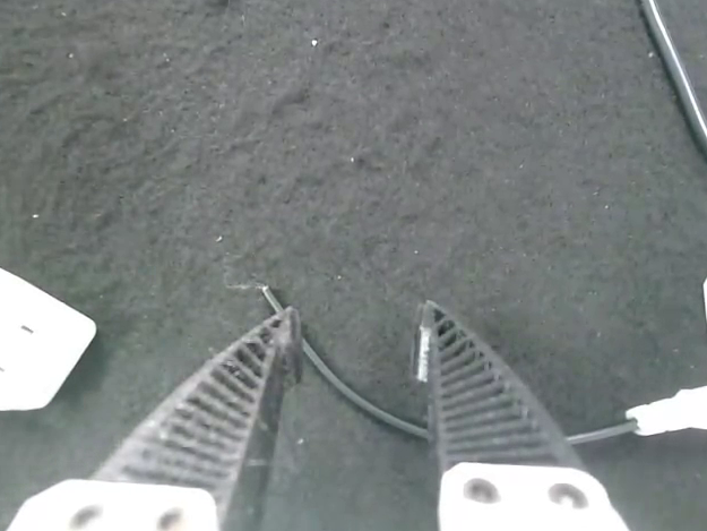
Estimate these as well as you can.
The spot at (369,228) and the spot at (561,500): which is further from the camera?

The spot at (369,228)

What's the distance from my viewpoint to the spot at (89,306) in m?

~0.160 m

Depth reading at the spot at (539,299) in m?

~0.167 m

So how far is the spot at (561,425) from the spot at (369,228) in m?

~0.085 m

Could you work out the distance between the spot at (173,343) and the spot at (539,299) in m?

~0.116 m

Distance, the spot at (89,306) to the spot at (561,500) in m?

~0.142 m

